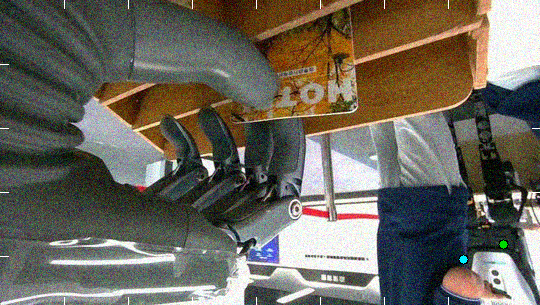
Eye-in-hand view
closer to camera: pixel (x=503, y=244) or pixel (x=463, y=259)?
pixel (x=463, y=259)
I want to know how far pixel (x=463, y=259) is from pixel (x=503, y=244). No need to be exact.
approximately 473 millimeters
